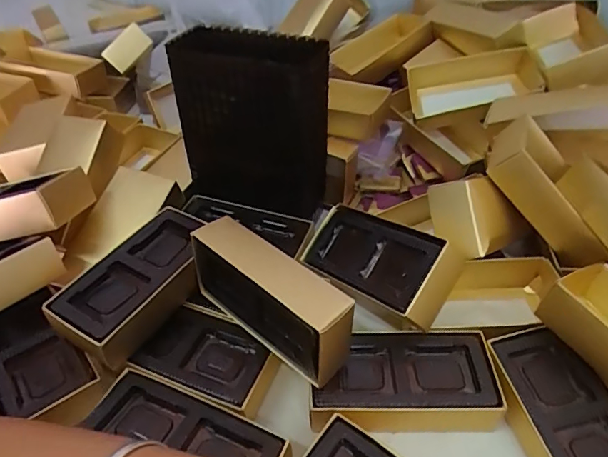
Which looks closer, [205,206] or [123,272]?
[123,272]

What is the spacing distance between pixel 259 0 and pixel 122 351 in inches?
21.91

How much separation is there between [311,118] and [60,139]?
0.794ft

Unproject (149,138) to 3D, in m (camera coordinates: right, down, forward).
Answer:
(-0.172, -0.101, 0.522)

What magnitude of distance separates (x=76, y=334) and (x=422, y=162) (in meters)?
0.34

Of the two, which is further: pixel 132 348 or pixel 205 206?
pixel 205 206

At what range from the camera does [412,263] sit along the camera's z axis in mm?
308

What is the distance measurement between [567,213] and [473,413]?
158mm

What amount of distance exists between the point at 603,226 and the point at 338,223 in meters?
0.18

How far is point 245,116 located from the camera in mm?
371

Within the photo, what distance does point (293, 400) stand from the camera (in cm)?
32.0

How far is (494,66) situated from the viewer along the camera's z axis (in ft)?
1.52

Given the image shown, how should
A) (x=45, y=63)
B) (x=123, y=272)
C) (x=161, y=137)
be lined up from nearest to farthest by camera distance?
1. (x=123, y=272)
2. (x=161, y=137)
3. (x=45, y=63)

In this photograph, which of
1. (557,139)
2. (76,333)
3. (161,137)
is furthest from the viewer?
(161,137)

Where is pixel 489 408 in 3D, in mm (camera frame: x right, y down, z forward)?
(108, 105, 273)

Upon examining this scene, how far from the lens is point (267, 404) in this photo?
310mm

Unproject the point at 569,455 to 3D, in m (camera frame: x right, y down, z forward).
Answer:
(0.147, 0.125, 0.259)

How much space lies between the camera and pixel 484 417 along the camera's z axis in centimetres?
27.9

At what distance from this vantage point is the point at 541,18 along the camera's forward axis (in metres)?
0.49

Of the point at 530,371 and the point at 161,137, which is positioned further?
the point at 161,137

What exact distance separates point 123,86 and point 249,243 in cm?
41.5

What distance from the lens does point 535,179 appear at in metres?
0.33

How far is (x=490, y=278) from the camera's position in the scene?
0.37 metres
